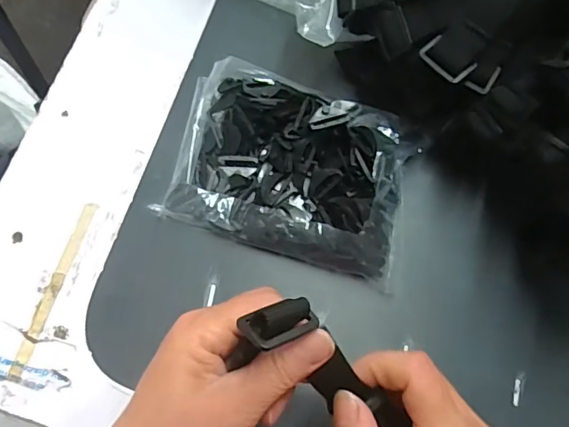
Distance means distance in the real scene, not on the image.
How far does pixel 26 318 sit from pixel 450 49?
13.40 inches

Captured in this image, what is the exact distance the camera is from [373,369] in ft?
0.764

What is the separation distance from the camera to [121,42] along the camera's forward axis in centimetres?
41.6

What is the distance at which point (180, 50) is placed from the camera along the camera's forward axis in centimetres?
41.5

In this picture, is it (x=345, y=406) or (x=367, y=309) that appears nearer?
(x=345, y=406)

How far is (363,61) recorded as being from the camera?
37.6 centimetres

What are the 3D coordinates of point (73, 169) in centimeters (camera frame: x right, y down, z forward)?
(-16.5, -3.4, 37.9)

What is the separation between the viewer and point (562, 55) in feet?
0.947

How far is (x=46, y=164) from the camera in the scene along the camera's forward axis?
37.8 centimetres

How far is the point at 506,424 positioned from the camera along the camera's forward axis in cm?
33.6

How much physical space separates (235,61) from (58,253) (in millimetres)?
200

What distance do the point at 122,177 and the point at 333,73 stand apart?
18.7 centimetres

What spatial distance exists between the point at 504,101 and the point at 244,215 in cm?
18.9

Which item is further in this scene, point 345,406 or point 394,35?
point 394,35

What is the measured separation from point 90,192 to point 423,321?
0.876 ft

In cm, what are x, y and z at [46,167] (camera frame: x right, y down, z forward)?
(-18.5, -3.5, 37.7)

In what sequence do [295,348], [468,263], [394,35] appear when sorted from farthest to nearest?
1. [468,263]
2. [394,35]
3. [295,348]

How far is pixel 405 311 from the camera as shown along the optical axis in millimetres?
359

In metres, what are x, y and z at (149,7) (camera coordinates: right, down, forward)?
(-0.118, -0.180, 0.428)

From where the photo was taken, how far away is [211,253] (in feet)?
1.189

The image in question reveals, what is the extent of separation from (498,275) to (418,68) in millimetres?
160

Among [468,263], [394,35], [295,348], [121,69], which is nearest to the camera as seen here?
[295,348]
